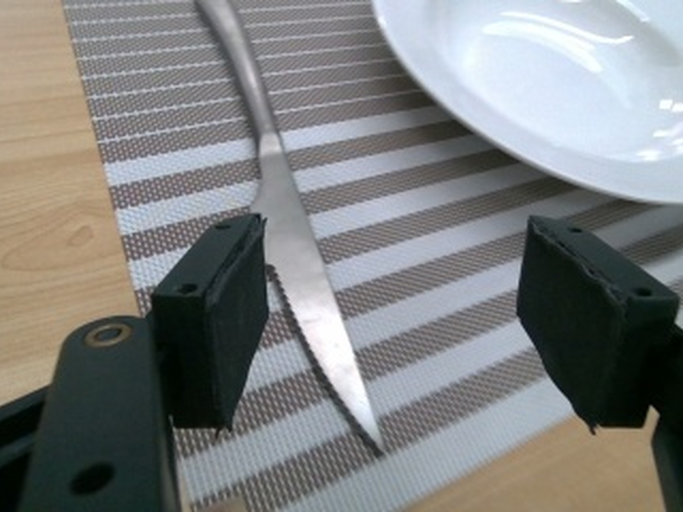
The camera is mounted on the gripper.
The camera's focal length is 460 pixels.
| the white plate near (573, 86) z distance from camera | 24.7 cm |
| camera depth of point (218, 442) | 13.5 cm |
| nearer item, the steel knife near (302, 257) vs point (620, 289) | point (620, 289) |
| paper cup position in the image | not in view |
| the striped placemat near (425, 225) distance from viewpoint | 18.9 cm |
